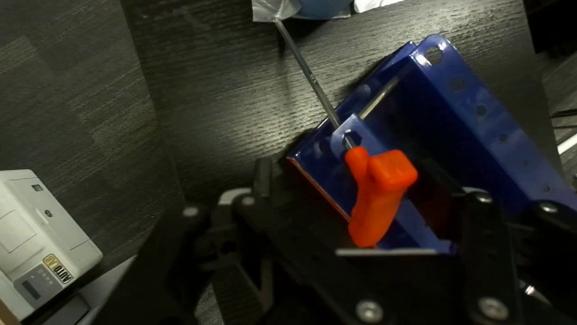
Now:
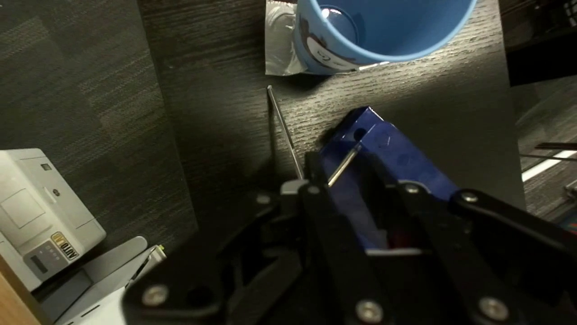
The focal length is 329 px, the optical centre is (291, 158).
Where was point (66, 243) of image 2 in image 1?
[59, 265]
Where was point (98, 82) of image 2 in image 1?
[88, 98]
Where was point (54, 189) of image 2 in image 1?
[46, 210]
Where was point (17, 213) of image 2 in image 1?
[6, 236]
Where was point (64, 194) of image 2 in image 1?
[57, 215]
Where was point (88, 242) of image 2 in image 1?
[83, 263]
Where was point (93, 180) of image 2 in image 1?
[87, 199]
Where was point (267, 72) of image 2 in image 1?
[254, 19]
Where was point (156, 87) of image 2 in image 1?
[148, 99]
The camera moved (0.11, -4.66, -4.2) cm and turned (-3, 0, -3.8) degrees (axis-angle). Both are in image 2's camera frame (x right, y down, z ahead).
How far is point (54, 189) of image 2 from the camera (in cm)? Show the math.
Same point in image 1: (46, 210)
Lens distortion: small
With the camera's turn undone = (46, 210) rotated by (3, 0, 3.8) degrees = (45, 176)
Parallax in y = 176 - 189 = -13 px
Pixels from centre = 176 - 158 = 18 px
Depth = (focal length × move down - pixels from centre × move ahead) / parallax = (329 × (-4.66) - 18 × (-4.2)) / (-13) = (-1533.14 - (-75.6)) / (-13) = -1457.54 / (-13) = 112.1 cm
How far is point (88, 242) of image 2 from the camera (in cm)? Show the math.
Same point in image 1: (83, 263)
Lens distortion: small
With the camera's turn undone = (83, 263) rotated by (3, 0, 3.8) degrees = (80, 231)
Parallax in y = 231 - 242 = -11 px
Pixels from centre = 231 - 158 = 73 px
Depth = (focal length × move down - pixels from centre × move ahead) / parallax = (329 × (-4.66) - 73 × (-4.2)) / (-11) = (-1533.14 - (-306.6)) / (-11) = -1226.54 / (-11) = 111.5 cm
